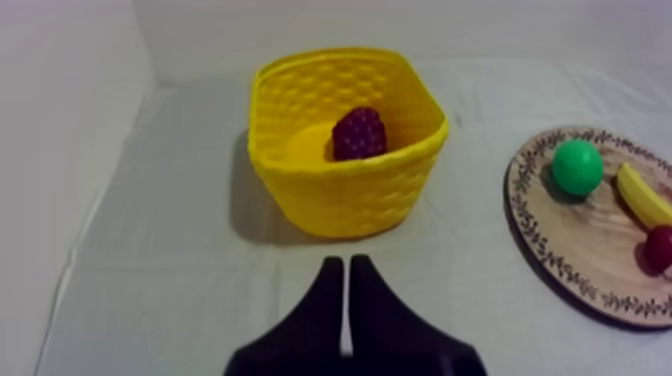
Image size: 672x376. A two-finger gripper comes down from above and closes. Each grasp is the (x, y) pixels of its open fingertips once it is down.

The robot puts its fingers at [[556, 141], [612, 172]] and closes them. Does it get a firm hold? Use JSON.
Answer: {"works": false, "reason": "slips"}

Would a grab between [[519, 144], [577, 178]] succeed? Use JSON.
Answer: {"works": false, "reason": "finger_hits_object"}

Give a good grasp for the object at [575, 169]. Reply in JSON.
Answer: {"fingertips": [[547, 159], [604, 181]]}

